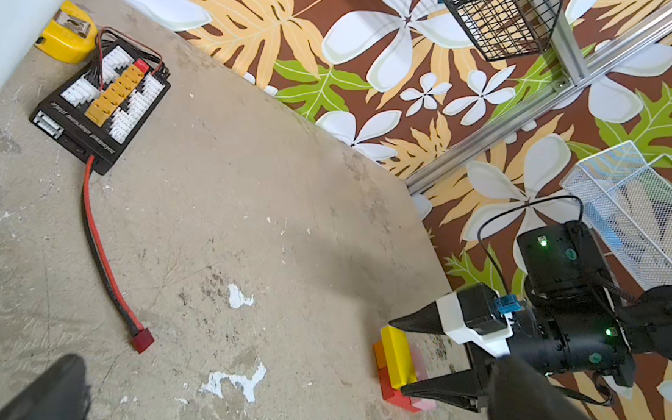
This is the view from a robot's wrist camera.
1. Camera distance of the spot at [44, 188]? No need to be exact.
Close to 11 in.
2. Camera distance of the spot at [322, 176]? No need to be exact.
Close to 25 in.
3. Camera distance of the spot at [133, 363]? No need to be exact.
Close to 11 in.
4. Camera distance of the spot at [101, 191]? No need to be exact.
Close to 12 in.
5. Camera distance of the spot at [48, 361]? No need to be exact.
Close to 9 in.
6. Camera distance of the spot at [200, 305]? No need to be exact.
Close to 13 in.
